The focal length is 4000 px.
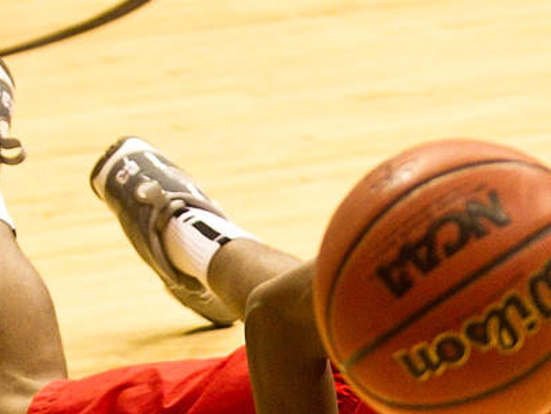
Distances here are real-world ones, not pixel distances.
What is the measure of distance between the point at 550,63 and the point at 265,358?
574 cm

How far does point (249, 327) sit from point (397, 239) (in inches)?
30.4

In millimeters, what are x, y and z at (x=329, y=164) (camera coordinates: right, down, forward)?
(122, -96, 8989)

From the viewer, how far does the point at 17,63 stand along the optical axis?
10814 millimetres

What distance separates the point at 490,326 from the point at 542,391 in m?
0.11

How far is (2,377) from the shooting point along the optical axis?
19.9 feet

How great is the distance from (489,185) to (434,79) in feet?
20.0

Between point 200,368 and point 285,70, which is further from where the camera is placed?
point 285,70

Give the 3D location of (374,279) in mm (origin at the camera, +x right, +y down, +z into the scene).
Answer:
(103, 76, 4158)

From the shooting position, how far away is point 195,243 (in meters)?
6.46

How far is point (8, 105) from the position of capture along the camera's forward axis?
690 centimetres

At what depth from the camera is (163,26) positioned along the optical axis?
37.7 feet

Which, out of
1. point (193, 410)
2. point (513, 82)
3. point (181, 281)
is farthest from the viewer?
point (513, 82)

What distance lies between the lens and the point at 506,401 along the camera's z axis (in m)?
4.18

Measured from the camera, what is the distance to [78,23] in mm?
11557

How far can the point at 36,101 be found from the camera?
10.1 metres

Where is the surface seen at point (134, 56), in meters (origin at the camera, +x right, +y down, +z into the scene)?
(-0.38, -0.41, 10.88)

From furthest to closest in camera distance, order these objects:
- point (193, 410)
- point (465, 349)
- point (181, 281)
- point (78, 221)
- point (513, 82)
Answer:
point (513, 82)
point (78, 221)
point (181, 281)
point (193, 410)
point (465, 349)

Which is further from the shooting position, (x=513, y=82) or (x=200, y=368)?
(x=513, y=82)

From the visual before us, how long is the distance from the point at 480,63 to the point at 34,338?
15.0 ft

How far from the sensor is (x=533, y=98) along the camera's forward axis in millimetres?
9910

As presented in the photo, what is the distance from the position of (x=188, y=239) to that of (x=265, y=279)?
0.27 metres

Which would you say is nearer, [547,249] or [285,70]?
[547,249]
